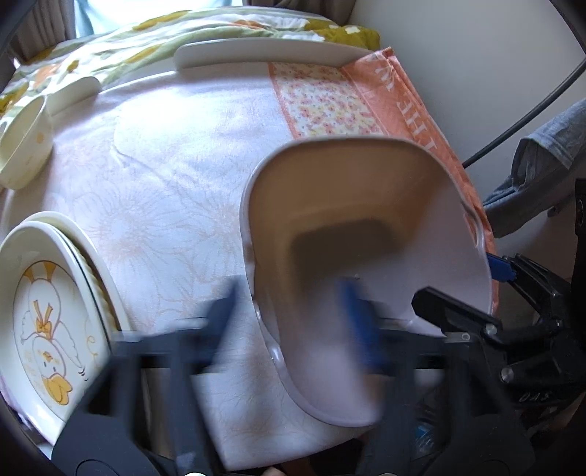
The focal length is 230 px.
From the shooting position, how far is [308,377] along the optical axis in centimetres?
12.3

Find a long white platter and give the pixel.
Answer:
(264, 51)

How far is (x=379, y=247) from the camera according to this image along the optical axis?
0.536 ft

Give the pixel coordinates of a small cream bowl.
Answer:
(22, 147)

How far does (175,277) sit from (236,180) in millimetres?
84

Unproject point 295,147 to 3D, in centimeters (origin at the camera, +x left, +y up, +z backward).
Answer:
(-0.1, 3.7, -10.5)

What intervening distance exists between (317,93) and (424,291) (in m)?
0.222

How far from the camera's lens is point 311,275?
14.7cm

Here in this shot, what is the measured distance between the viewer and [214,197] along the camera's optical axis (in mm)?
157

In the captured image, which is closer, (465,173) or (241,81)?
(465,173)

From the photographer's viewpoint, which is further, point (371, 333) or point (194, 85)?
point (194, 85)

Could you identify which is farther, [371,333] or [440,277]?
[440,277]

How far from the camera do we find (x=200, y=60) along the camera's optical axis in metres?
0.196

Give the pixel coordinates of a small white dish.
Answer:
(73, 92)

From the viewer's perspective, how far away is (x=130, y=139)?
157 millimetres

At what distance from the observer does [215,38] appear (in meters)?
0.407

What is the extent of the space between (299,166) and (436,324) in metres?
0.112

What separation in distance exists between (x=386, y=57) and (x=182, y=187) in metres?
0.284

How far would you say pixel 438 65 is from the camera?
0.518 metres

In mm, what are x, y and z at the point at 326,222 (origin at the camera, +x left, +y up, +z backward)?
(-23, 1, -161)

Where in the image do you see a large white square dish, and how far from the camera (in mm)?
(366, 227), 167 mm
